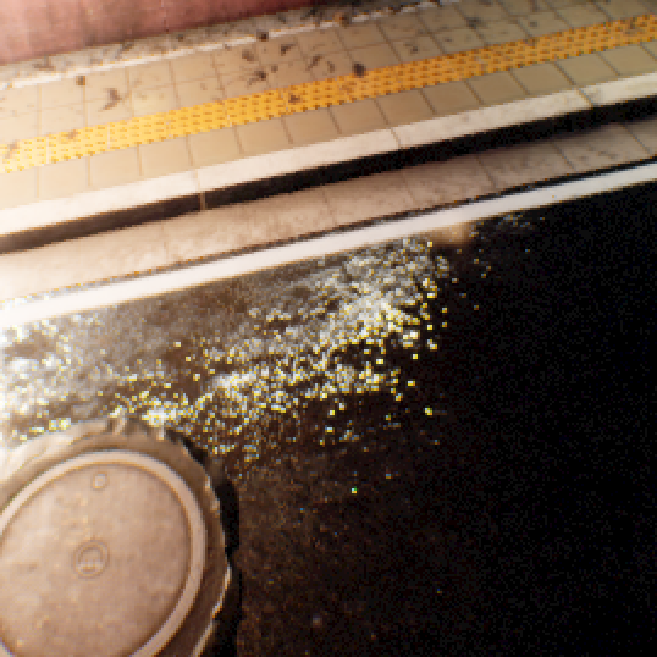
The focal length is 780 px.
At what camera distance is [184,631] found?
3.62 meters

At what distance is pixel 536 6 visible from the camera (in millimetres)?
6143

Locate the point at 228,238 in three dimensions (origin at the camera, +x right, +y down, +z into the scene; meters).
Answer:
(-0.65, -0.60, 4.96)

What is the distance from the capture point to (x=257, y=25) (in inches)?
241

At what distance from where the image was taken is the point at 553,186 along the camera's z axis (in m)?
5.15

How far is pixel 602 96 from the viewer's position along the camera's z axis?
5.37 m

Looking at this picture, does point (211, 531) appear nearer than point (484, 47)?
Yes

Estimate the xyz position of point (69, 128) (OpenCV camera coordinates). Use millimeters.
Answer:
(-1890, -1458, 5412)

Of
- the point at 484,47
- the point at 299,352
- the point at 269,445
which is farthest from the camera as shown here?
the point at 484,47

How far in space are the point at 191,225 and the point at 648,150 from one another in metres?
3.12

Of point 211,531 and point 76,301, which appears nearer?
point 211,531

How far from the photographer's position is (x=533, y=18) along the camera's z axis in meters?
6.03

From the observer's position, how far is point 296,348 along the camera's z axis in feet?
14.6

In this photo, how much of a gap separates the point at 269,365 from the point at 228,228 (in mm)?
1085

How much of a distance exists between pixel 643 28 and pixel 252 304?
381 centimetres

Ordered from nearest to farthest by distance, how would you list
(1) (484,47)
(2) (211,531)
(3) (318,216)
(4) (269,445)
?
(2) (211,531)
(4) (269,445)
(3) (318,216)
(1) (484,47)

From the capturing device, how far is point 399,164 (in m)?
5.24

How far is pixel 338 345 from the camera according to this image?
14.6ft

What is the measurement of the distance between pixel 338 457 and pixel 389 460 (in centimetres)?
25

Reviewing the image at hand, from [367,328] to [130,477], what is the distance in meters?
1.48

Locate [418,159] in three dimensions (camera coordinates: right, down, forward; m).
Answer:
(0.61, -1.17, 5.25)

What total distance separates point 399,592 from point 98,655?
1284mm
